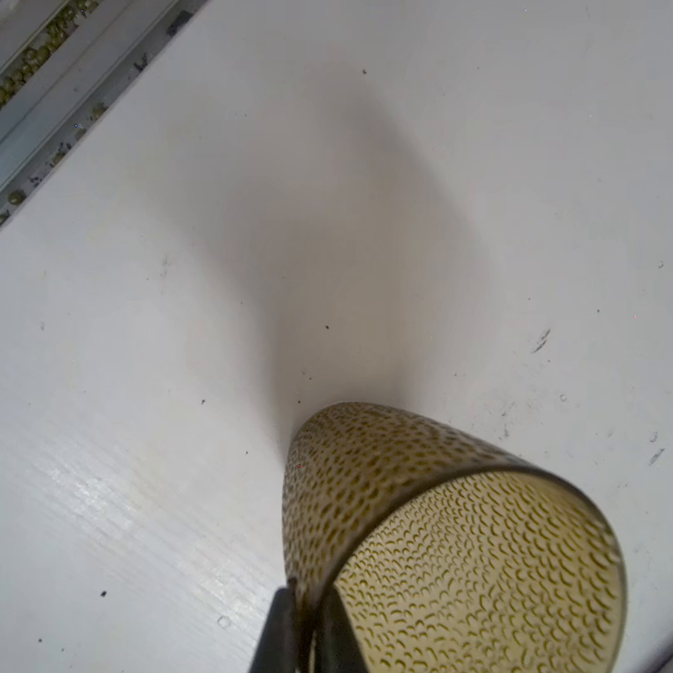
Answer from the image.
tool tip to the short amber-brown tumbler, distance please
roughly 0.07 metres
